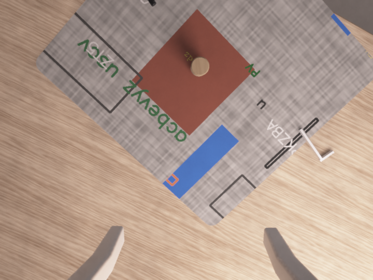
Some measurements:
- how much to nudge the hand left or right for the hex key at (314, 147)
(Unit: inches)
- right: 7.2 inches
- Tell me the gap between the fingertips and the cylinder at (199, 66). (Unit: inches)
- 10.8 inches
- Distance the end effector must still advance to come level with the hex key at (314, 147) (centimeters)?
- 30.2 centimeters
